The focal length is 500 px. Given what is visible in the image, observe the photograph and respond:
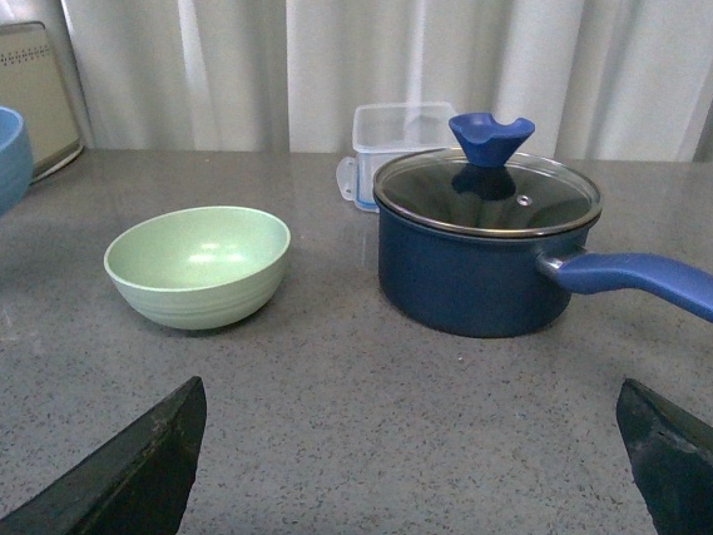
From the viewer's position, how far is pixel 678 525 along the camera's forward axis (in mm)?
82

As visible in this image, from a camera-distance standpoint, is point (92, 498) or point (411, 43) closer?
point (92, 498)

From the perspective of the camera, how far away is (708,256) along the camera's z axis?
48.2cm

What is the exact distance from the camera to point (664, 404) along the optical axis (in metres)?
0.088

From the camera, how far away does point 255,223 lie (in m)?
0.427

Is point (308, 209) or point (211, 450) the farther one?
point (308, 209)

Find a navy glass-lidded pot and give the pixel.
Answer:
(481, 254)

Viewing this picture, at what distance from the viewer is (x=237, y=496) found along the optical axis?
0.831ft

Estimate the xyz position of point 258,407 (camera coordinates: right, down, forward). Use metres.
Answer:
(-0.060, 0.087, 0.307)

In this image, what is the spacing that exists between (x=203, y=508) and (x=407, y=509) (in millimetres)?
103

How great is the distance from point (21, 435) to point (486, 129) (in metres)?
0.364

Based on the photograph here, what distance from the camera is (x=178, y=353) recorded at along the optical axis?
1.159 ft

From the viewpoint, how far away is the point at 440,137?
2.393ft

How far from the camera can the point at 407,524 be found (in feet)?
0.784

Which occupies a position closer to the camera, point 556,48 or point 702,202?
point 702,202

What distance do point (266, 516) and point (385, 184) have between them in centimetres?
24.6

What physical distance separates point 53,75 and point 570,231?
0.709 metres

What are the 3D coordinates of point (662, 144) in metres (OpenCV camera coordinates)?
(0.448, -0.180, 0.725)
